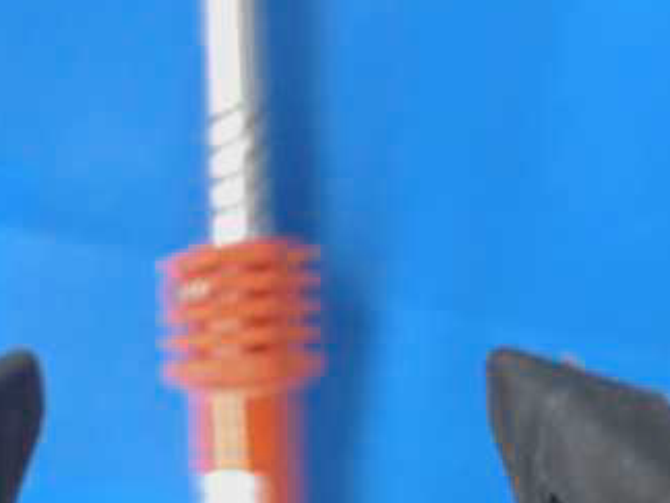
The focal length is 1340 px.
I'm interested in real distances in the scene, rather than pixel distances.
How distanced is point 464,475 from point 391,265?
38mm

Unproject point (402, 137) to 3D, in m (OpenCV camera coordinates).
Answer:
(0.012, -0.020, 0.234)

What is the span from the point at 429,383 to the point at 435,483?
1.7 centimetres

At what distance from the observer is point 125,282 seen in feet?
0.772

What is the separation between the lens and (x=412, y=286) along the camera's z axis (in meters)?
0.234

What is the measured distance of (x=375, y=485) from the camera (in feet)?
0.763

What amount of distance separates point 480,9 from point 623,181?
38 millimetres

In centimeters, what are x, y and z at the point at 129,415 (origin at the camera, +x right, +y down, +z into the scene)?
(-3.6, 2.9, 23.4)

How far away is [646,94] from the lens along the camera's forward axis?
0.756 feet

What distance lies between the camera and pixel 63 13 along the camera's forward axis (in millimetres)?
239

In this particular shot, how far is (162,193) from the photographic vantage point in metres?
0.236

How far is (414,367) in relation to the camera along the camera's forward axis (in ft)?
0.765

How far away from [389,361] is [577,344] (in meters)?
0.032

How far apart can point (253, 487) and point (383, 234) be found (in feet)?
0.162

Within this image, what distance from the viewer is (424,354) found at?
0.233 meters

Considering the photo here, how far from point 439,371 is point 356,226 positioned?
29mm

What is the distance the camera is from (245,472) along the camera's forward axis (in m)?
0.219

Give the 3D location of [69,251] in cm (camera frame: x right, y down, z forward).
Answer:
(-4.7, 0.0, 23.6)
